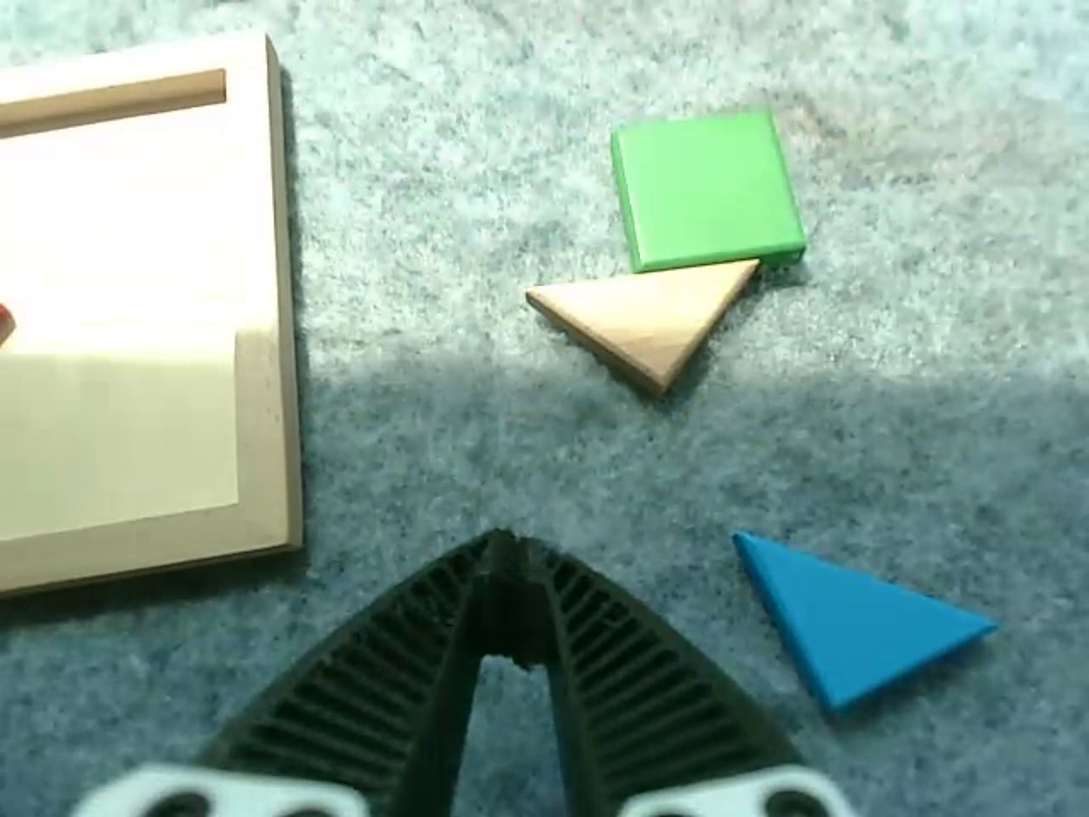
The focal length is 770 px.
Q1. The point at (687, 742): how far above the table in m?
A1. 0.060 m

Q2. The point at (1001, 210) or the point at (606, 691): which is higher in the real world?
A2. the point at (606, 691)

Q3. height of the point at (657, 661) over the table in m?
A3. 0.048 m

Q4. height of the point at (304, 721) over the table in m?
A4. 0.060 m

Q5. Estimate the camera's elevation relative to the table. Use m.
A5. 0.152 m

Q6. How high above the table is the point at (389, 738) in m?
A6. 0.062 m

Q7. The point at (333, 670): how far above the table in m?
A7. 0.054 m

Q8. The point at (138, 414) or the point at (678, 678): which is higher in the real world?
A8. the point at (678, 678)

